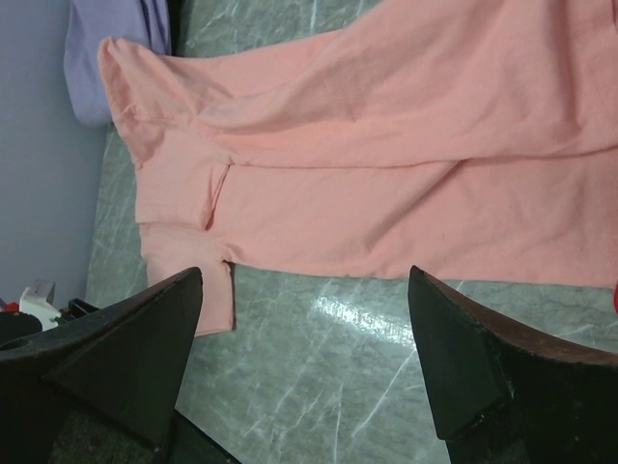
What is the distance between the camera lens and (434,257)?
1.045 ft

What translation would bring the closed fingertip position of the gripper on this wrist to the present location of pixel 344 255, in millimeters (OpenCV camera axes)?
(32, 6, 222)

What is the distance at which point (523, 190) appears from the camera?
0.921 ft

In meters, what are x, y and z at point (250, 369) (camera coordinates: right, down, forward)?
(-0.077, 0.162, 0.440)

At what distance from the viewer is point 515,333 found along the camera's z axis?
0.273 ft

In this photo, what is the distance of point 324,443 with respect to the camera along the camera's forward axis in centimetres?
37.4

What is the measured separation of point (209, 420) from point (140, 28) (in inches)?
21.17

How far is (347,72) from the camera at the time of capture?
0.34 m

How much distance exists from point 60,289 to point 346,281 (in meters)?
0.63

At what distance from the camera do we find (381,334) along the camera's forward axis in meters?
0.34

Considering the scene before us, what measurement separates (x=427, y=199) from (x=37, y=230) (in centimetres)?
69.7

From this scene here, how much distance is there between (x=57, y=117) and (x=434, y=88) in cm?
67.6

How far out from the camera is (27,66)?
0.63 meters

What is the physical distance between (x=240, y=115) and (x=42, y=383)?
402 millimetres

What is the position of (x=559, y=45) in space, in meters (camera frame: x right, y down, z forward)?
(0.165, -0.125, 0.255)

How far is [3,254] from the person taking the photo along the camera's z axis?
2.116 feet

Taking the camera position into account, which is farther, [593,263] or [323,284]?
[323,284]

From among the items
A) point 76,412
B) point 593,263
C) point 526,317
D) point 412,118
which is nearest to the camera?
point 76,412

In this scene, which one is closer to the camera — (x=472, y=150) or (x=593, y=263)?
(x=593, y=263)

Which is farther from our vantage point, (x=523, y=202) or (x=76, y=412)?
(x=523, y=202)

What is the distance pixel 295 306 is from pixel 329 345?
56mm

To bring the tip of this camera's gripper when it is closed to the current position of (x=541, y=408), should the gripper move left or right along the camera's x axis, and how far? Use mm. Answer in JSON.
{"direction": "right", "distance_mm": 41}

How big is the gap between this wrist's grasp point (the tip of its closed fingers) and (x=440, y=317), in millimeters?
58

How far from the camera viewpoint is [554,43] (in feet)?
0.83

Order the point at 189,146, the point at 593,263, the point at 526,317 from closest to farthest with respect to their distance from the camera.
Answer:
the point at 593,263
the point at 526,317
the point at 189,146

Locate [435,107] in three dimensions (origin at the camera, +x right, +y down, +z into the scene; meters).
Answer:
(0.102, -0.105, 0.324)

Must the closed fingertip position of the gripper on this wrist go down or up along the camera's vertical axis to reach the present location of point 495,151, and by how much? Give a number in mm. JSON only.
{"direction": "up", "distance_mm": 77}
